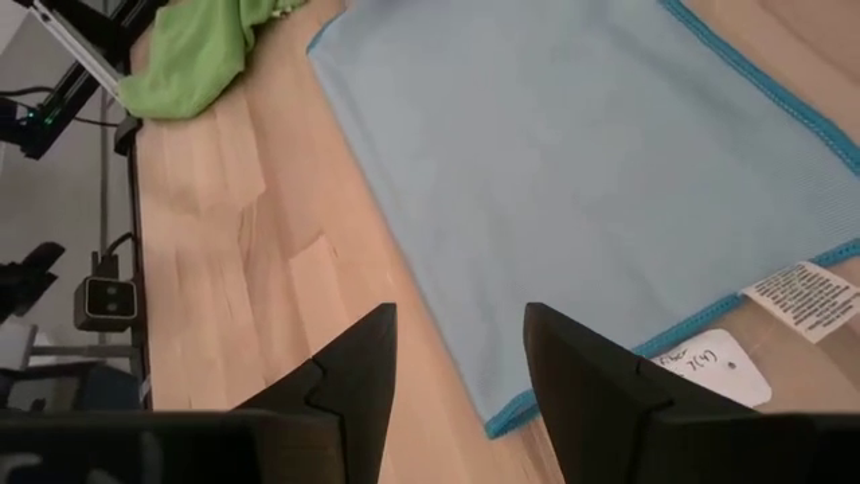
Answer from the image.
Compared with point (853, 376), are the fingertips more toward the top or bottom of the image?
top
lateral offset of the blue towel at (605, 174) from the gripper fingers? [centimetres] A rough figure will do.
9 centimetres right
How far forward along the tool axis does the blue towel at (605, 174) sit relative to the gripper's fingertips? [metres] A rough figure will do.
~0.14 metres
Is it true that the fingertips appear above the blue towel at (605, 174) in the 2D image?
no
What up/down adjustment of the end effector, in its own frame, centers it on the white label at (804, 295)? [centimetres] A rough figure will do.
3 centimetres down
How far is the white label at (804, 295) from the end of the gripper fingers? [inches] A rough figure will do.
~6 inches
